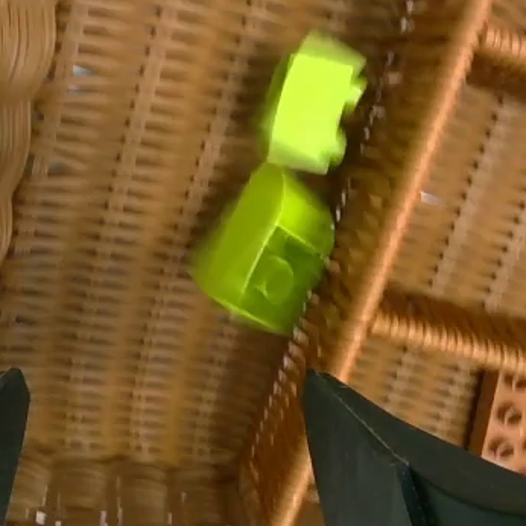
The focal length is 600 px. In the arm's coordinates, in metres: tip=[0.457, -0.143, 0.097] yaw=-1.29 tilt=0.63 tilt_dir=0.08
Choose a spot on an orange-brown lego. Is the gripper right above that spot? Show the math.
Orange-brown lego: pixel (516, 415)
Going straight down, the gripper lands at: (139, 305)
Offset right in the picture ≈ 0.154 m
Offset up in the picture ≈ -0.051 m
Picture right, in the arm's axes = (cos(yaw), sin(yaw)) = (cos(-1.29), sin(-1.29)) = (0.277, -0.961)
Picture up, in the arm's axes = (-sin(yaw), cos(yaw)) = (0.961, 0.277)
Move = offset right × picture right + offset up × picture up = 0.154 × (0.277, -0.961) + (-0.051) × (0.961, 0.277) = (-0.006, -0.162) m
Goal = tip + move = (0.457, -0.143) + (-0.006, -0.162) = (0.451, -0.305) m
Distance to move = √((-0.006)² + (-0.162)²) = 0.162 m
Lined up (within 0.02 m)? 0.162 ≥ 0.02, so no
